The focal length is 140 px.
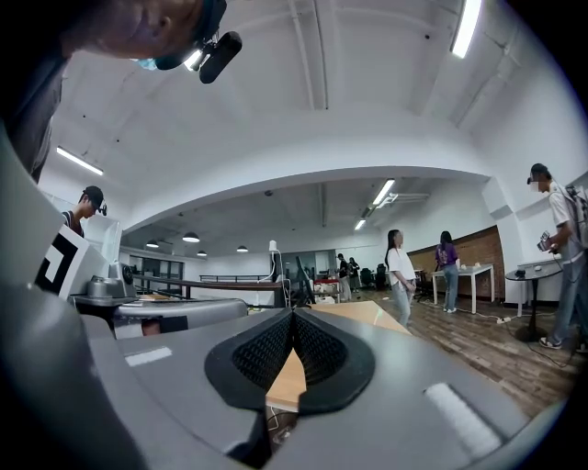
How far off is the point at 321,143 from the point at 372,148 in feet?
2.055

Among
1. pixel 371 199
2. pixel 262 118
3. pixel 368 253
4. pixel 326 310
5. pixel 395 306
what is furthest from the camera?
pixel 368 253

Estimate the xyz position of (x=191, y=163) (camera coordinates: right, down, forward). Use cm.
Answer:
(-181.7, -129.9, 195.2)

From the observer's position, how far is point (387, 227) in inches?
197.76

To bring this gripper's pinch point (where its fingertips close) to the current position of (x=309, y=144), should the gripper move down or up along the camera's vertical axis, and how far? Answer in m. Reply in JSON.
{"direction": "up", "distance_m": 1.213}

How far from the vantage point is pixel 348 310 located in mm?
1026

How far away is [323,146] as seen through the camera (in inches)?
58.72

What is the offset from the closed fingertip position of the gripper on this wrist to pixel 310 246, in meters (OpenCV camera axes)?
(0.631, 0.318, 5.405)

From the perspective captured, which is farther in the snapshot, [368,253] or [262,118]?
[368,253]

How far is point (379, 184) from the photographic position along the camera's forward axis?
338.5 centimetres

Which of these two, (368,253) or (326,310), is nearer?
(326,310)

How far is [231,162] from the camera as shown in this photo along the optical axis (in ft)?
5.702

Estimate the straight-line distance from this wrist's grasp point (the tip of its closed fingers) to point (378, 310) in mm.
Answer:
1158

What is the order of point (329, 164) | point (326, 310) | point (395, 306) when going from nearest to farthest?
point (326, 310) < point (329, 164) < point (395, 306)

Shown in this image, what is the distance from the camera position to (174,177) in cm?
200.8

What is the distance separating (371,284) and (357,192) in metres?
3.854

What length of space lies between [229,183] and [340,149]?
4.740 feet

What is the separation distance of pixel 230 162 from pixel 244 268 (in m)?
4.146

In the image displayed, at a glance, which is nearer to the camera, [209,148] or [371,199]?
[209,148]

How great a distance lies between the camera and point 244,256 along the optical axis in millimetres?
5179

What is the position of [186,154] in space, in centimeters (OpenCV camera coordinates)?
(-203.9, -157.0, 201.1)

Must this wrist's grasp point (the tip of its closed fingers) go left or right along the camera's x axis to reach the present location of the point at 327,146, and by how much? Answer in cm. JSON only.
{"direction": "right", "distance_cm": 40.7}

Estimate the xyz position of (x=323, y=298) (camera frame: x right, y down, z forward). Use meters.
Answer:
(0.431, 0.906, 1.918)

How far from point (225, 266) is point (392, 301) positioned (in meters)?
5.777

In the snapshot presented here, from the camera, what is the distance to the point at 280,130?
1.687 meters

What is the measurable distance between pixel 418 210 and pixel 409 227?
676 mm

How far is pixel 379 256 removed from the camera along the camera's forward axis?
202.93 inches
